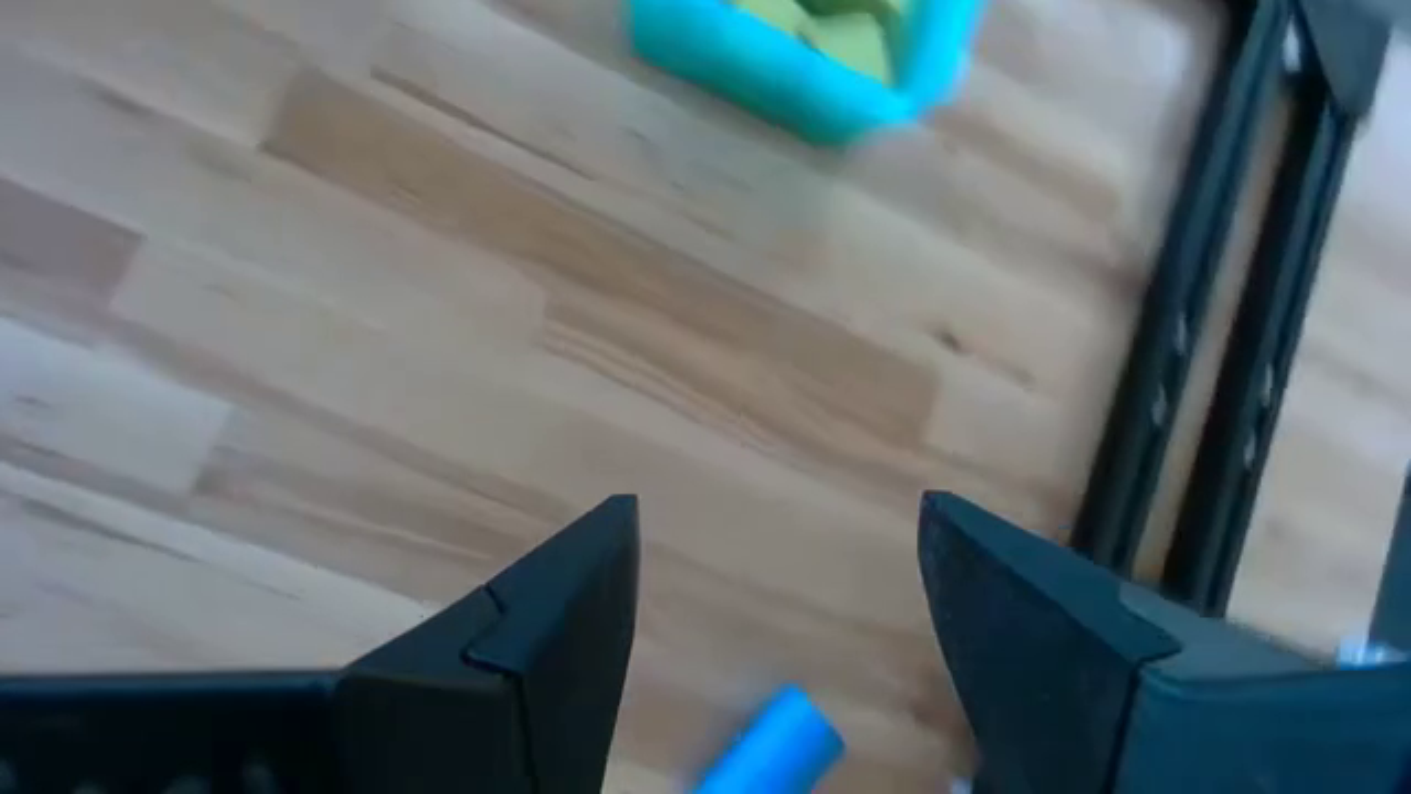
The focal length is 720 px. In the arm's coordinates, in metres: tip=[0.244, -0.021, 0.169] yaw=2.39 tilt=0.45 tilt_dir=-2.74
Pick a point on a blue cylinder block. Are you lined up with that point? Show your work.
Blue cylinder block: pixel (770, 739)
Going straight down, the gripper lands at: (656, 468)
Gap right in the picture ≈ 0.042 m
Gap up in the picture ≈ -0.103 m
Picture right, in the arm's axes = (cos(yaw), sin(yaw)) = (cos(2.39), sin(2.39)) = (-0.731, 0.683)
Picture up, in the arm's axes = (-sin(yaw), cos(yaw)) = (-0.683, -0.731)
Move = gap right × picture right + gap up × picture up = 0.042 × (-0.731, 0.683) + (-0.103) × (-0.683, -0.731) = (0.040, 0.104) m
Target = tip + move = (0.244, -0.021) + (0.040, 0.104) = (0.284, 0.083) m
Length of the move = √(0.040² + 0.104²) = 0.111 m
Lined up (within 0.02 m)? 0.111 ≥ 0.02, so no
